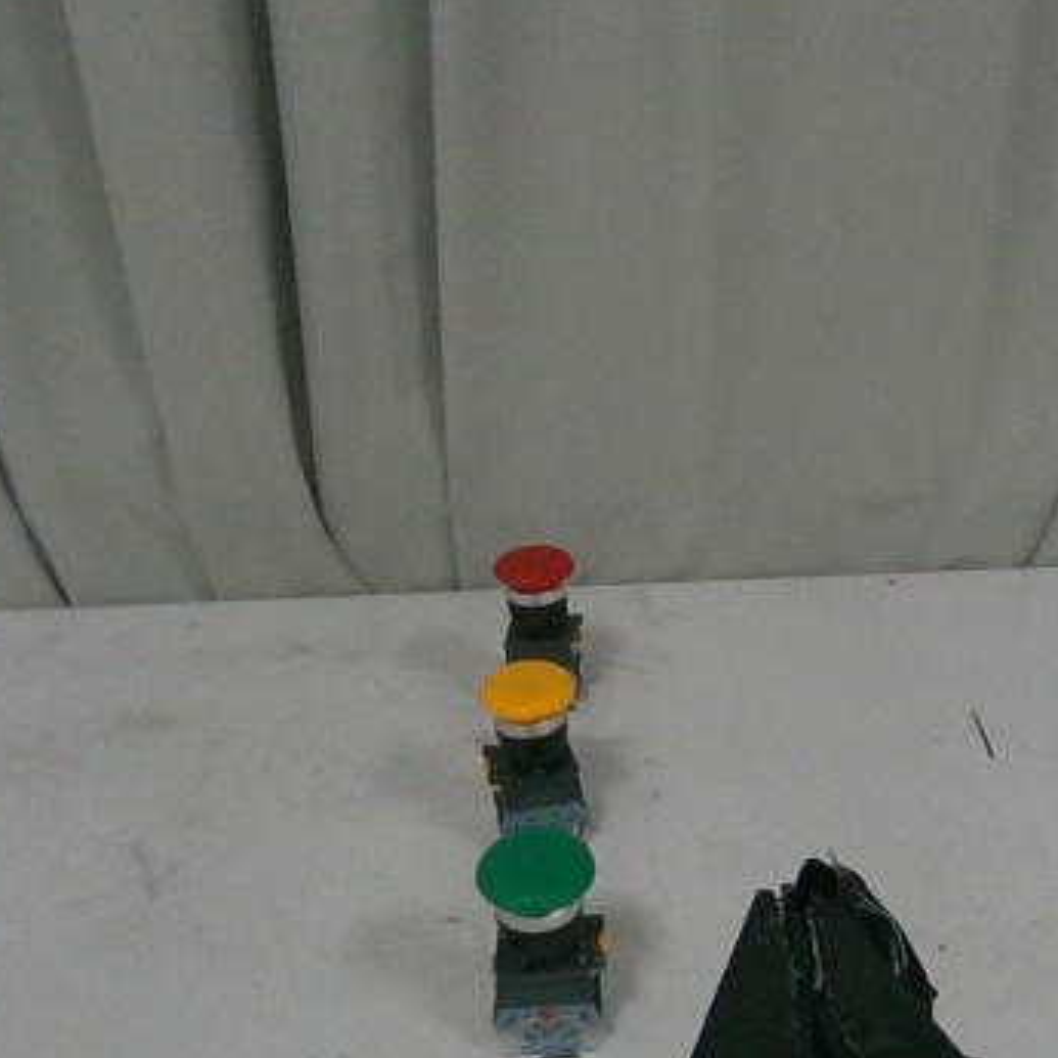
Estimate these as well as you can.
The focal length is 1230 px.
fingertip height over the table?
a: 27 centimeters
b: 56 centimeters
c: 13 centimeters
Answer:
a
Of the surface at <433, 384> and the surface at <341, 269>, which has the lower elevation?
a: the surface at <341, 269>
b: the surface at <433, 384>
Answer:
b
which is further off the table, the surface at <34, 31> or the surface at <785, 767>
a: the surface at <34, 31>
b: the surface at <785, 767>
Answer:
a
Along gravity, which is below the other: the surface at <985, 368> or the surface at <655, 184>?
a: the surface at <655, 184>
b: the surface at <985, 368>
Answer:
b
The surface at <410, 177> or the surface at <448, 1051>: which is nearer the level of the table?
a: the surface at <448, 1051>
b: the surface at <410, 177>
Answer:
a
